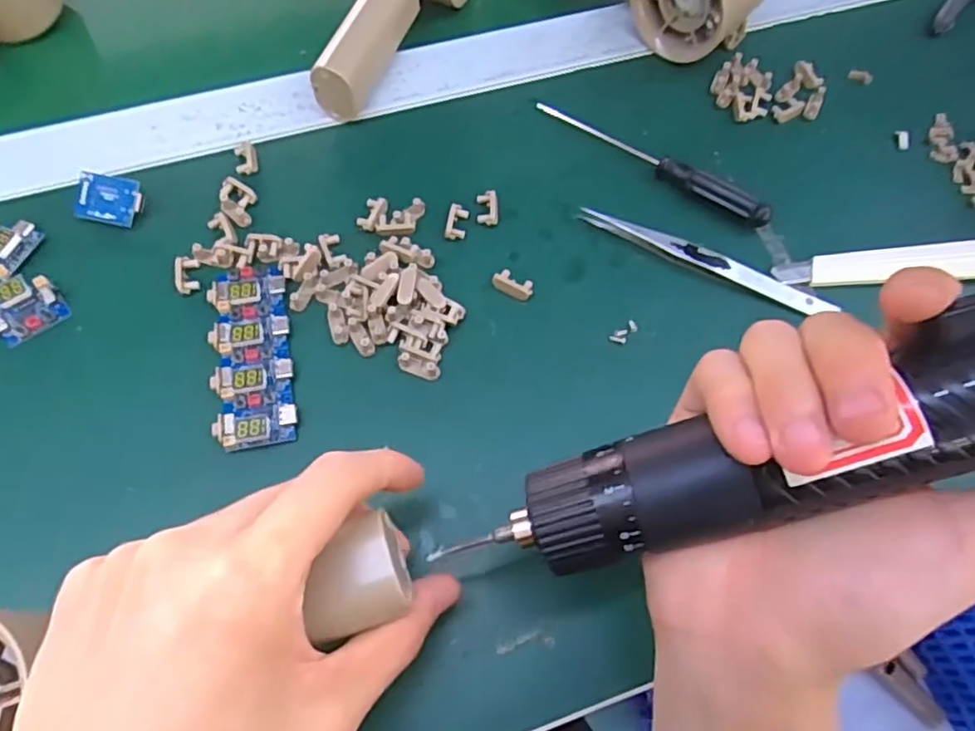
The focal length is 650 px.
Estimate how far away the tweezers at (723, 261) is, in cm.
31.1
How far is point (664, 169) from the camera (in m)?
0.330
